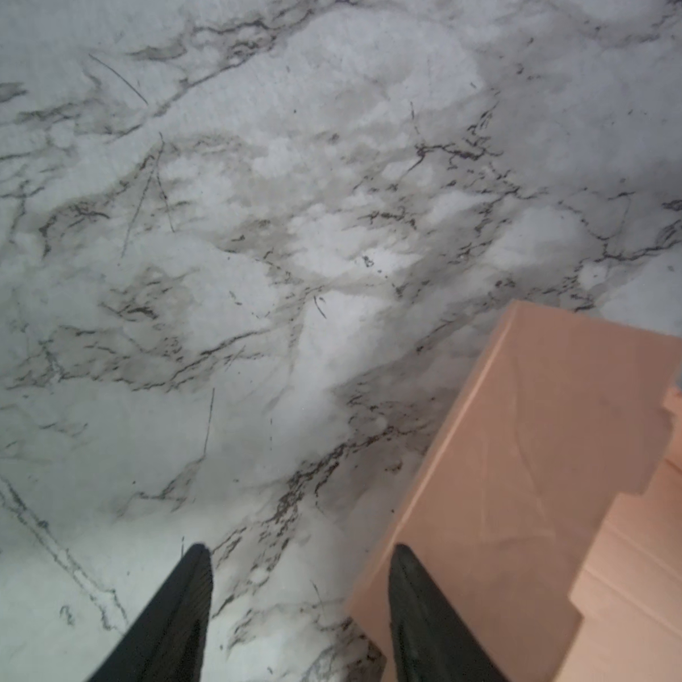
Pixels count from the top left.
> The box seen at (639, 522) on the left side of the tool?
No
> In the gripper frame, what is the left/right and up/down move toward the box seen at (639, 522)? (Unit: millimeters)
129 millimeters right, 31 millimeters down
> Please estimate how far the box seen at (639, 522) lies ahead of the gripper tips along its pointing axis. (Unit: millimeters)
37 millimeters
